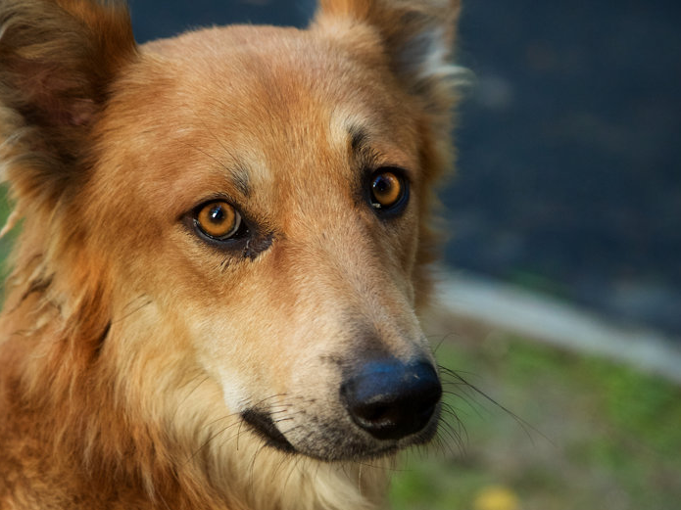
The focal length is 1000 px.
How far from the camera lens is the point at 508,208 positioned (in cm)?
650

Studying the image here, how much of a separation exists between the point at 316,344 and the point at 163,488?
58cm

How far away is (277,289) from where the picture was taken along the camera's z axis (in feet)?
7.97

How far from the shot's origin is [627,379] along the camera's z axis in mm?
5115

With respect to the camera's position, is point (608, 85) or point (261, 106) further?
point (608, 85)

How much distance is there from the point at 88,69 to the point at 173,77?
22 centimetres

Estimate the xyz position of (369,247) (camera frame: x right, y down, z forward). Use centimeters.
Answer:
(7, -2, 250)

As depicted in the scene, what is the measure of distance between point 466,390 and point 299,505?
2553 mm

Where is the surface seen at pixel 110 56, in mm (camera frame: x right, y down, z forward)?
(-602, -519, 2601)

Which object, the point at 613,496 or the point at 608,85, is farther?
the point at 608,85

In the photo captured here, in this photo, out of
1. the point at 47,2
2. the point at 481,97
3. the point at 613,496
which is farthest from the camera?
the point at 481,97

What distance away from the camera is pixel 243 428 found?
8.50ft

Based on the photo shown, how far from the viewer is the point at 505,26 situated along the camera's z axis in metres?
8.18

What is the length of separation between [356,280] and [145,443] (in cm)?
69

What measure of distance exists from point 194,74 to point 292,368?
32.2 inches

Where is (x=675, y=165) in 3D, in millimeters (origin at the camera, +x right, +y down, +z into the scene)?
(2305, -611, 6981)

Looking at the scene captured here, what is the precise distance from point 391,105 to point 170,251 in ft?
2.53

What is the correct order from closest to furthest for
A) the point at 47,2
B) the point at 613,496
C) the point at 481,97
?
the point at 47,2 → the point at 613,496 → the point at 481,97

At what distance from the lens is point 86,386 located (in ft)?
8.25

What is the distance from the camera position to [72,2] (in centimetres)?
247

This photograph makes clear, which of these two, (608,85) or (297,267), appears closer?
(297,267)

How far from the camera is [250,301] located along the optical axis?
2453mm

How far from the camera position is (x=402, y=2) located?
122 inches
